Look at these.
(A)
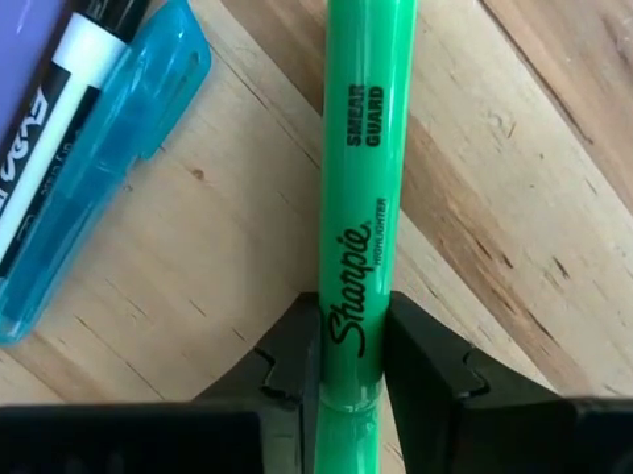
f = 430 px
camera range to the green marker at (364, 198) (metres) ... 0.09
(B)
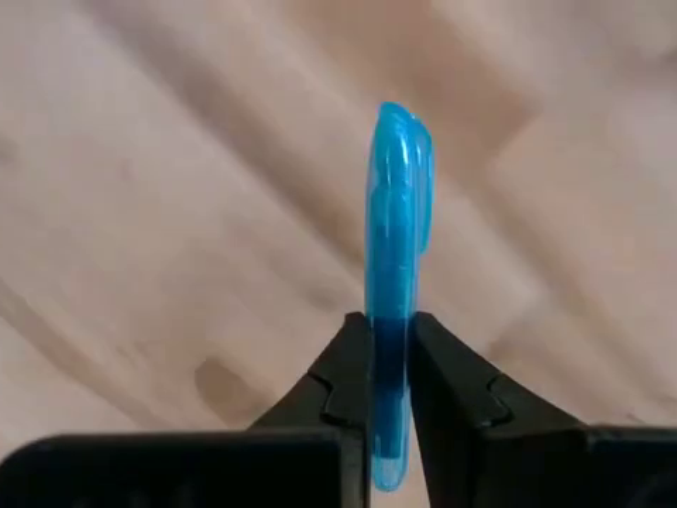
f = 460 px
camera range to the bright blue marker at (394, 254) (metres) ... 0.10
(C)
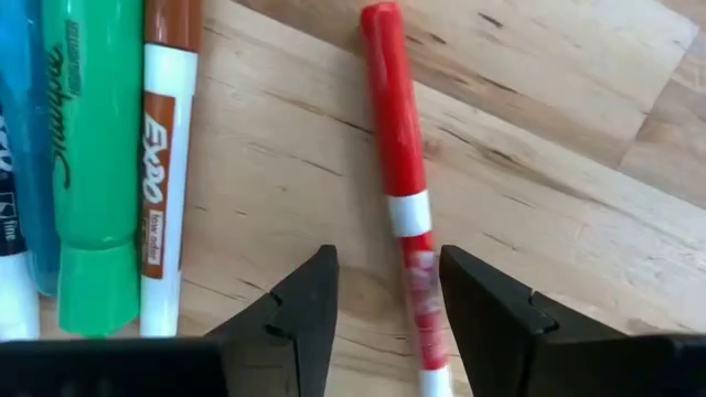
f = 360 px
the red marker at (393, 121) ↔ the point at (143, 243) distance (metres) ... 0.07
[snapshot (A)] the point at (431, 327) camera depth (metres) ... 0.08
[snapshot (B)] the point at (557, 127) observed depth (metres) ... 0.15
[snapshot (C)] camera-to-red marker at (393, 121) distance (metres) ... 0.09
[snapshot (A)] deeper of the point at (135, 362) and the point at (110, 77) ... point at (135, 362)
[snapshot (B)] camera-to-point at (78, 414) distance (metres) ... 0.16
